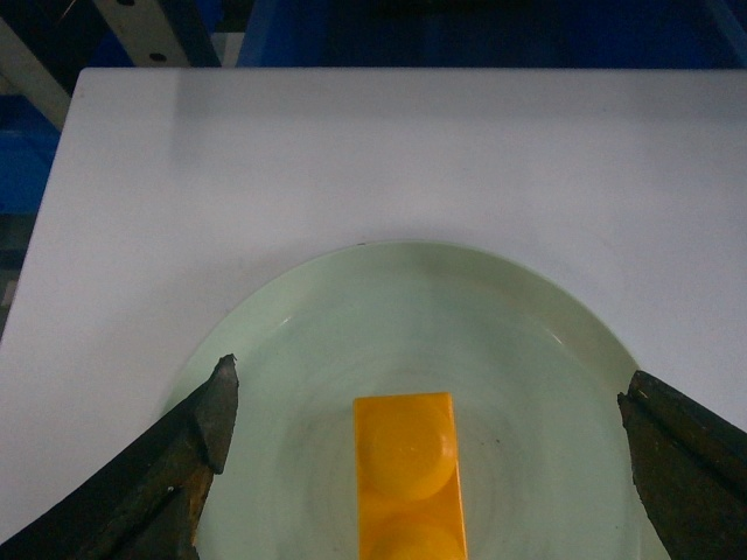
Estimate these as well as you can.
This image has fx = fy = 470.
Question: With depth held fixed, what translation aligns the gripper with the yellow block?
Answer: left by 0.001 metres, down by 0.053 metres

Question: whats the distance to the pale-green plate from the gripper fingers
Answer: 0.083 metres

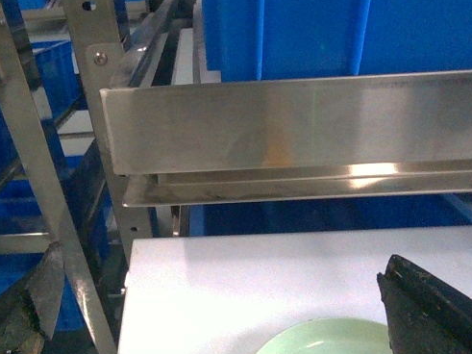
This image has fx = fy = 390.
Question: With depth held fixed, what translation aligns the gripper with the blue crate at (296, 12)?
Answer: right by 0.065 metres, up by 0.042 metres

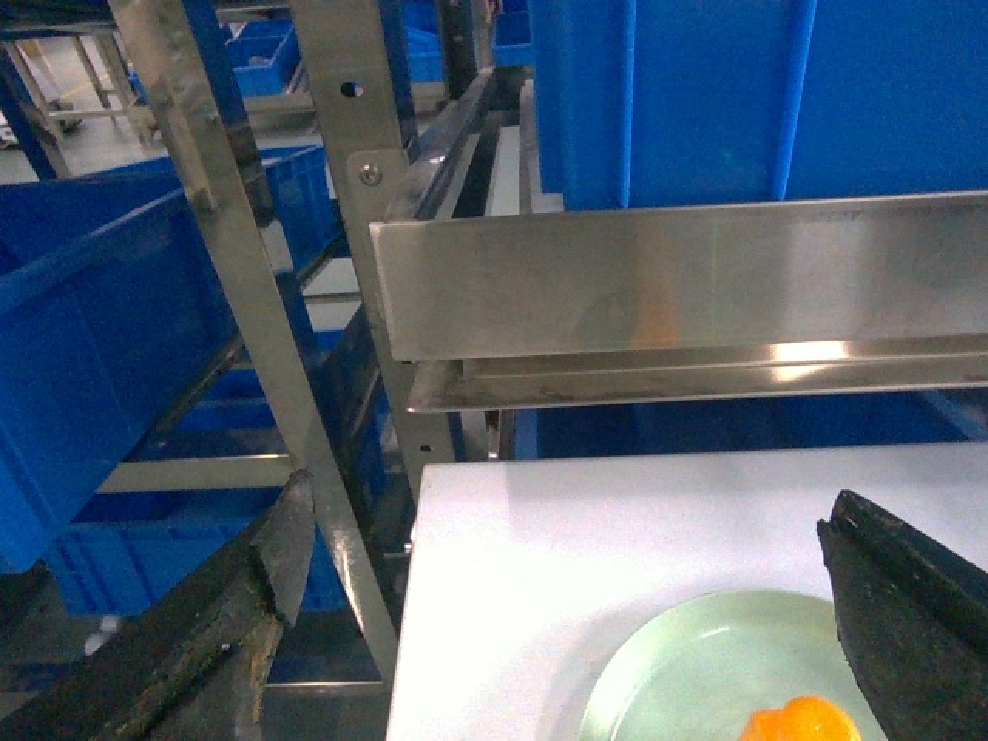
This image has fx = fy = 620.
Question: With depth held fixed, what translation aligns the gripper with the pale-green plate?
Answer: right by 0.096 metres, down by 0.185 metres

